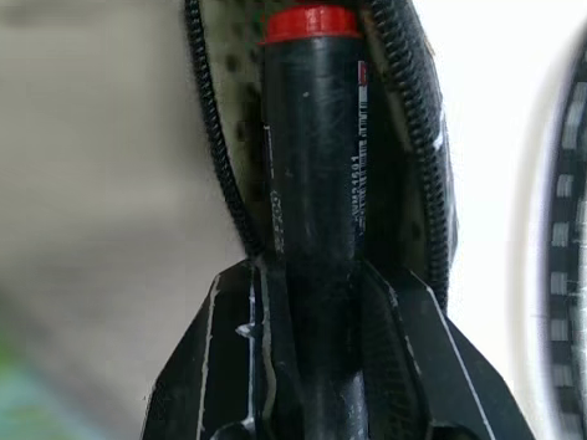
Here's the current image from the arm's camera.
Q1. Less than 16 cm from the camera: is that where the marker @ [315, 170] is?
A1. yes

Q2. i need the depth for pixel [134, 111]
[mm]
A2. 116 mm

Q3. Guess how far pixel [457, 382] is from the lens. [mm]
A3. 63 mm

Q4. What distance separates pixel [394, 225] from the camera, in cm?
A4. 9.7 cm

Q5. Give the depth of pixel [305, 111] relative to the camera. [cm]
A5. 8.3 cm

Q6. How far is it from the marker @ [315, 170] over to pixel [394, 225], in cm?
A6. 2.2 cm

